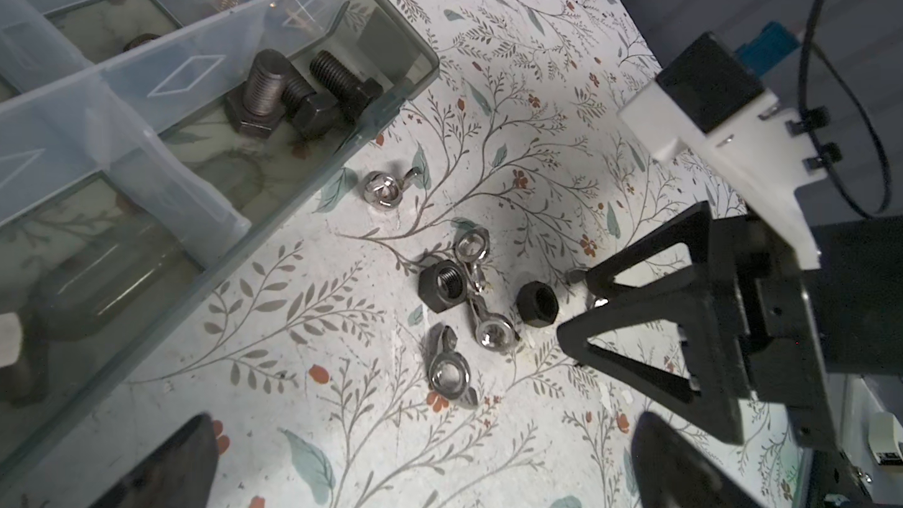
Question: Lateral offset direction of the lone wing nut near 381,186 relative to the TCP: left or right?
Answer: Looks like left.

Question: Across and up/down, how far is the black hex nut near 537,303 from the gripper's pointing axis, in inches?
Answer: Shift 2.8 inches right and 3.4 inches down.

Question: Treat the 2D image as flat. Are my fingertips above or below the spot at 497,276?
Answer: In the 2D image, the fingertips are below the spot at 497,276.

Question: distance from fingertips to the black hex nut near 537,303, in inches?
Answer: About 7.3 inches straight-line.

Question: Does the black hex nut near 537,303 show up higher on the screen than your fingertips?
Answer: Yes.

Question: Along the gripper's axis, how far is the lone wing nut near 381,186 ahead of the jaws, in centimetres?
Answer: Close to 14.5 centimetres.

